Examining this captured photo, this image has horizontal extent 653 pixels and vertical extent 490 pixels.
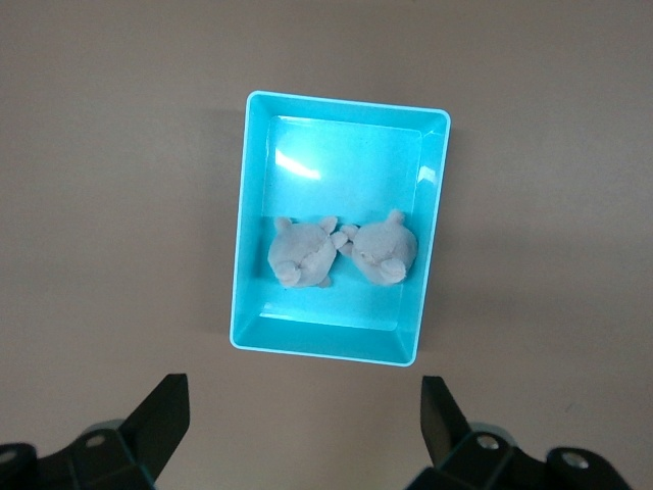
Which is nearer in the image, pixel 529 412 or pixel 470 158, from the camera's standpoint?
pixel 470 158

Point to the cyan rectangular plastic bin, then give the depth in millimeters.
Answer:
(255, 204), 543 millimeters

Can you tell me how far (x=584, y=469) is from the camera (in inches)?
3.63

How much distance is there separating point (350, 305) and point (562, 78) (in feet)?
1.448

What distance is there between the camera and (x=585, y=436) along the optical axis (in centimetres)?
63.0

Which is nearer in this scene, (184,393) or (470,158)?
(184,393)

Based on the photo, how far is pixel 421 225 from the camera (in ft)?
1.743

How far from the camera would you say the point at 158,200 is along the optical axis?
22.91 inches

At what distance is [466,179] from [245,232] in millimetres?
323

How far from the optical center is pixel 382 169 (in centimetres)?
57.3

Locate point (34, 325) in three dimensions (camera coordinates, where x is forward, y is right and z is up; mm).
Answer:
(615, -464, -119)

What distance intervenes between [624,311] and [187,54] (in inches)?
29.43

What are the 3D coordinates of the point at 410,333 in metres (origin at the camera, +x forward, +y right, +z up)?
(0.527, 0.108, -0.112)

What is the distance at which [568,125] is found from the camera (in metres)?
0.556

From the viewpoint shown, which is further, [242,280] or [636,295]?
[636,295]

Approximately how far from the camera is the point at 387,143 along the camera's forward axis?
0.567 m

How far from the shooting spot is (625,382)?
614 mm

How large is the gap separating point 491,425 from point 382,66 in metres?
0.573
